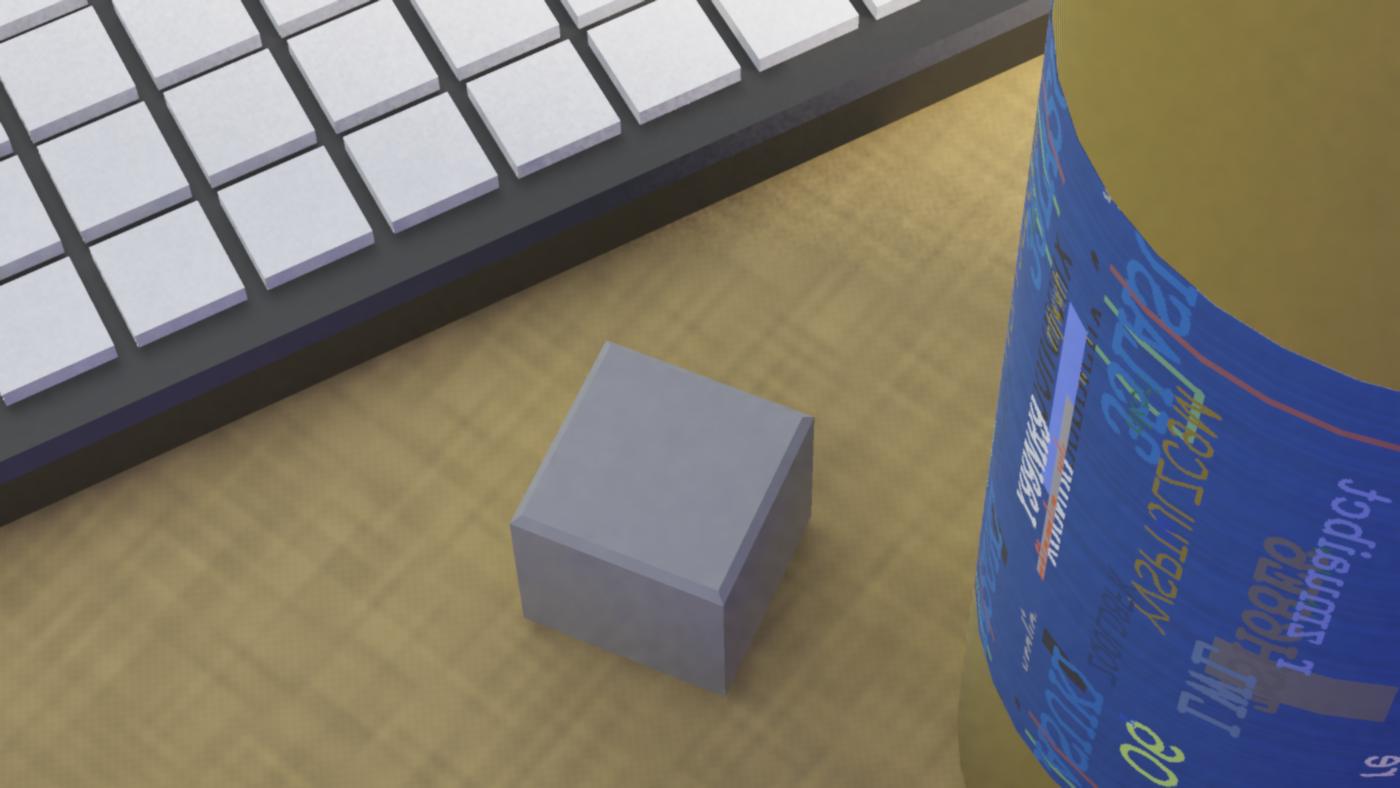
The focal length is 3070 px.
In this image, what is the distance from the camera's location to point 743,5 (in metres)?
0.436

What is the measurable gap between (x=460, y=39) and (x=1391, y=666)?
19.0 cm

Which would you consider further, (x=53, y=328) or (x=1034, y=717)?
(x=53, y=328)

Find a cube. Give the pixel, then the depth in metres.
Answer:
(664, 517), 0.381 metres

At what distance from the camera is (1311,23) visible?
0.721ft

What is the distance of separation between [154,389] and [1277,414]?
19.3cm

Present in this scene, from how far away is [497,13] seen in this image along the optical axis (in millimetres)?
436

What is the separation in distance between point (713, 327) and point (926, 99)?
0.047 m

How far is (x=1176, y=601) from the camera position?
296 mm

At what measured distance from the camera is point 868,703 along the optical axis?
39.9 cm

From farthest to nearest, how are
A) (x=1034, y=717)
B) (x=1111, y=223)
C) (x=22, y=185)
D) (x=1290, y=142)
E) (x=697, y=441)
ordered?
(x=22, y=185) > (x=697, y=441) > (x=1034, y=717) > (x=1111, y=223) > (x=1290, y=142)

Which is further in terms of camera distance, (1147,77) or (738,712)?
(738,712)

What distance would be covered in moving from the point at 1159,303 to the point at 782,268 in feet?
0.575

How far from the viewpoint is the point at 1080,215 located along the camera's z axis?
268 millimetres

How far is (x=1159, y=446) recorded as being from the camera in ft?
0.909

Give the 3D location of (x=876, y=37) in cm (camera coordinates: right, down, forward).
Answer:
(2.5, -5.1, 43.6)

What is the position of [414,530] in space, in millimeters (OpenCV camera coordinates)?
(-38, 18, 413)

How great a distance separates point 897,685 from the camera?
401mm
